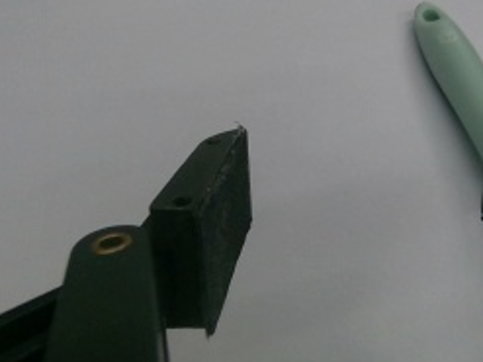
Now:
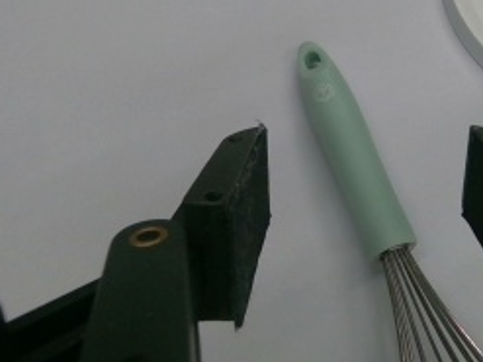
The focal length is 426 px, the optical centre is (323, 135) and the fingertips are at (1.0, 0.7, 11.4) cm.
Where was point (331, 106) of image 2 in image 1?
[455, 47]
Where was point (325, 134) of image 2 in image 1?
[448, 71]
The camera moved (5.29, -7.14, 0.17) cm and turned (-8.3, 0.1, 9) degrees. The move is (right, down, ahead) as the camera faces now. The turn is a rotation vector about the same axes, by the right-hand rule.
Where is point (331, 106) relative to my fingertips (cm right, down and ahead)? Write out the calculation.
Match in image 1: (455, 47)
Lens distortion: small
Without the rotation = (455, 47) rotated by (8.3, -0.1, -9) degrees = (439, -40)
Shift in y = -40 - 106 = -146 px
Pixels from centre = -40 - 135 = -175 px
Depth = (focal length * move down - pixels from centre * move ahead) / shift = (426 * (-7.14) - (-175) * 0.17) / (-146) = (-3041.64 - (-29.75)) / (-146) = -3011.89 / (-146) = 20.6 cm
Right of the camera = (x - centre x) * depth / focal length = (331 - 323) * 20.6 / 426 = 0.4 cm
Down from the camera = (y - centre y) * depth / focal length = (106 - 135) * 20.6 / 426 = -1.4 cm
Offset = (right, down, depth) - fingertips = (0.4, -1.4, 20.6) - (1.0, 0.7, 11.4) = (-0.6, -2.1, 9.2) cm
Would the fingertips close on that exact spot? no
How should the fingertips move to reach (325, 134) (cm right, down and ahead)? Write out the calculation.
Match in image 1: (448, 71)
Lens distortion: small
Without the rotation = (448, 71) rotated by (8.3, -0.1, -9) degrees = (435, -13)
Shift in y = -13 - 134 = -147 px
Pixels from centre = -13 - 135 = -148 px
Depth = (focal length * move down - pixels from centre * move ahead) / shift = (426 * (-7.14) - (-148) * 0.17) / (-147) = (-3041.64 - (-25.16)) / (-147) = -3016.48 / (-147) = 20.5 cm
Right of the camera = (x - centre x) * depth / focal length = (325 - 323) * 20.5 / 426 = 0.1 cm
Down from the camera = (y - centre y) * depth / focal length = (134 - 135) * 20.5 / 426 = 0.0 cm
Offset = (right, down, depth) - fingertips = (0.1, 0.0, 20.5) - (1.0, 0.7, 11.4) = (-0.9, -0.7, 9.1) cm
Would the fingertips close on that exact spot? no
